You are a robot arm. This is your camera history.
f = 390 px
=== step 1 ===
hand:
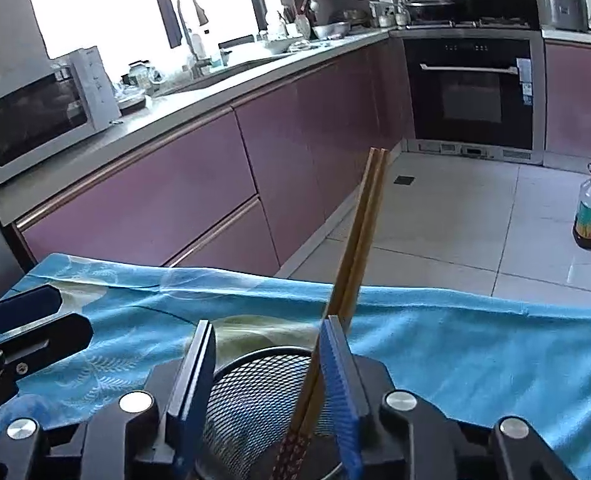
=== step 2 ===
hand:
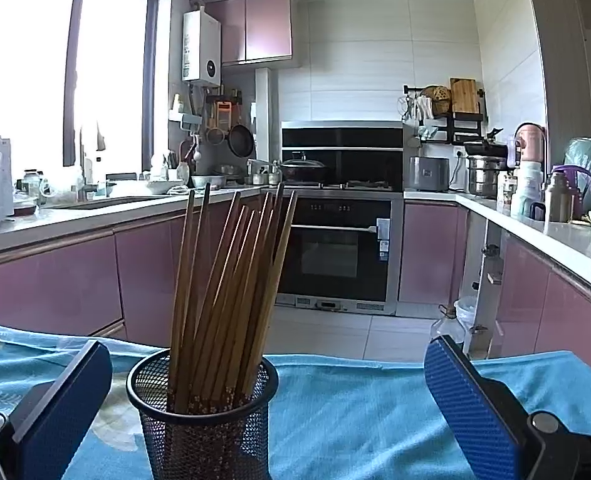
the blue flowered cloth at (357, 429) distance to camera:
1.0 ft
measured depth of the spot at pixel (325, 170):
8.8 ft
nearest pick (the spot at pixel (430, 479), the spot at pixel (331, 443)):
the spot at pixel (430, 479)
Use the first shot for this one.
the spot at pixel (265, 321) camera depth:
1.1 ft
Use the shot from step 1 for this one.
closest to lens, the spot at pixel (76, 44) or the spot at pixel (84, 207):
the spot at pixel (84, 207)
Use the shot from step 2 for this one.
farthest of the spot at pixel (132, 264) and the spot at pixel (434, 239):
the spot at pixel (434, 239)
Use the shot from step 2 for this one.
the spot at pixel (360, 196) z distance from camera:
7.5 ft
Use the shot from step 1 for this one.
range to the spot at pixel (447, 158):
7.2 ft
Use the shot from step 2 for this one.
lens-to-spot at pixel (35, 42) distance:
4.4 ft
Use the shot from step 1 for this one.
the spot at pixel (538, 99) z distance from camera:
5.5 ft
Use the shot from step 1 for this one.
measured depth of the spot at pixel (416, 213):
5.8 ft
